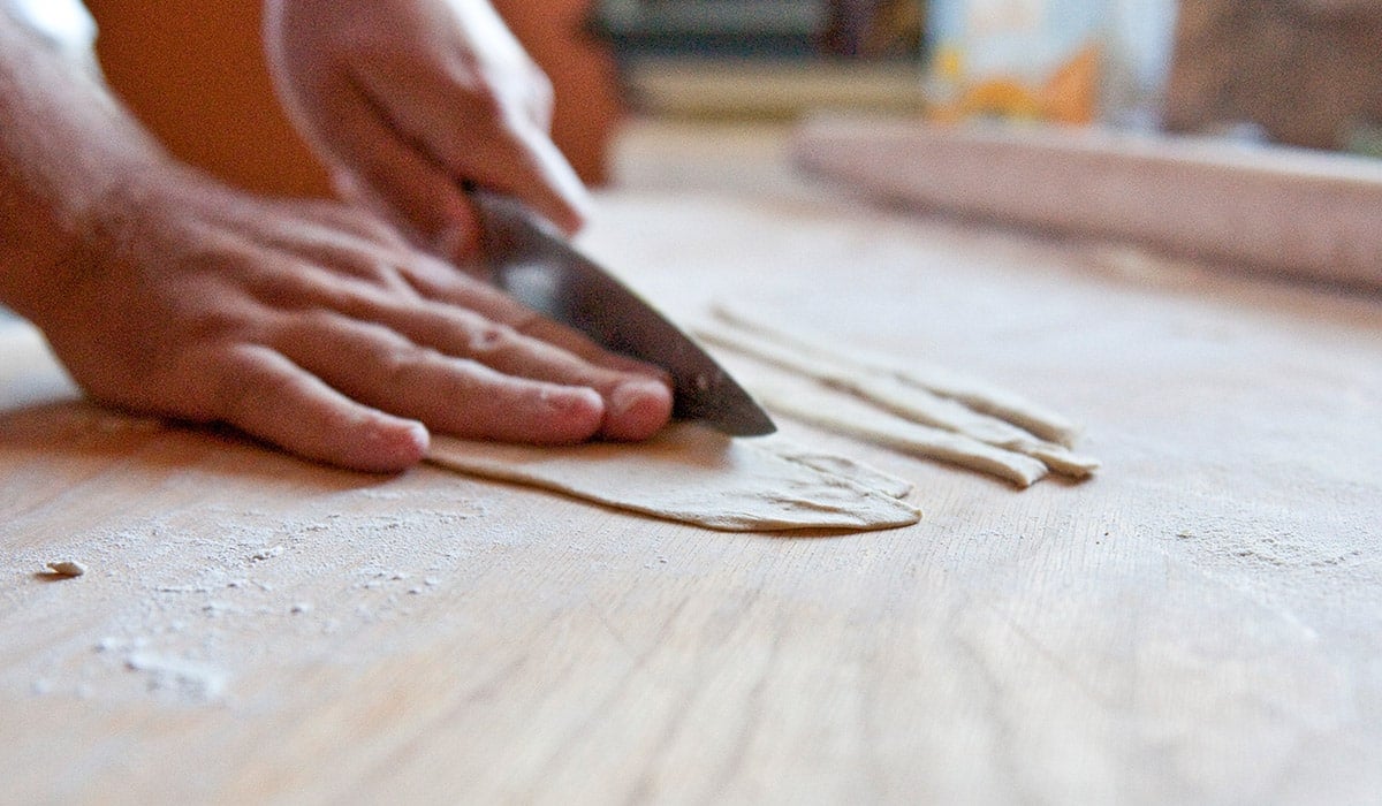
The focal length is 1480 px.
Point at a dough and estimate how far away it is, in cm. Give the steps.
Pixel: (698, 481)
Opposite edges: (428, 453), (918, 510)
Size in the image = sqrt((918 - 428)^2 + (510 - 453)^2) = 493 px
Physical size ≈ 12.5 cm
Distance from the camera = focal length * physical size / size in the image = 1480 * 12.5 / 493 = 37.5 cm
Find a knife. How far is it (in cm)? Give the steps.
Pixel: (606, 312)
Opposite edges: (470, 197), (772, 432)
Size in the image = sqrt((772 - 470)^2 + (432 - 197)^2) = 383 px
Physical size ≈ 11.3 cm
Distance from the camera = focal length * physical size / size in the image = 1480 * 11.3 / 383 = 43.7 cm
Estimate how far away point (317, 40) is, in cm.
47.8
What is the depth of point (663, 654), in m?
0.304
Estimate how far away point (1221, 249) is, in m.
0.616
